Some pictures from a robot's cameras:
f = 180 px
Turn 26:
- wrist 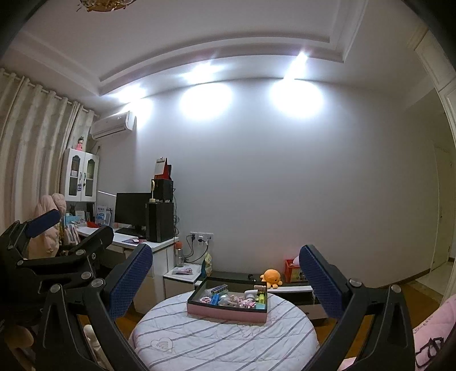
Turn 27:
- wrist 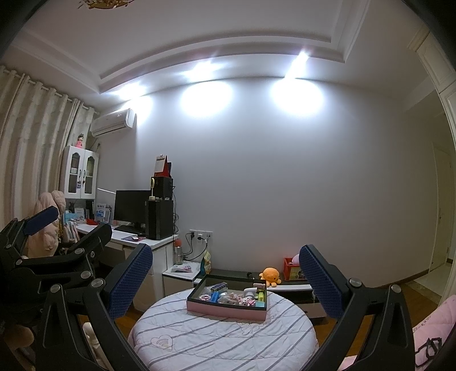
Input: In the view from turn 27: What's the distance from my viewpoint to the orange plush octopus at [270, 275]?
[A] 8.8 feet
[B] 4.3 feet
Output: B
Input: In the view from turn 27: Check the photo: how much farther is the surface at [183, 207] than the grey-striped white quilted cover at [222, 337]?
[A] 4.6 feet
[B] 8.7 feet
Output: A
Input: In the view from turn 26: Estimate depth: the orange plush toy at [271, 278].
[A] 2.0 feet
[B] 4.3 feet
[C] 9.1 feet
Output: B
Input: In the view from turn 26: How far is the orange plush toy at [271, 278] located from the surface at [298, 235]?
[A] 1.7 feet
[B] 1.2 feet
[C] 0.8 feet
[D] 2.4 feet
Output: A
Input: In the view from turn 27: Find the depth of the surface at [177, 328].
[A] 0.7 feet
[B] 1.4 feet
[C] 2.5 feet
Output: B
